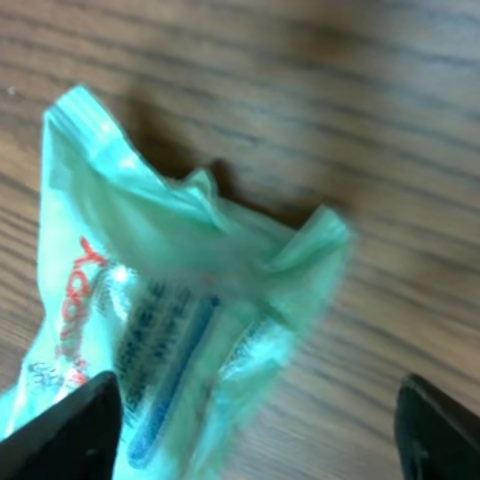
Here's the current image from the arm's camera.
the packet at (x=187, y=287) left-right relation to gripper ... left
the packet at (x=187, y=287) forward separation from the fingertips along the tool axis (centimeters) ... 1
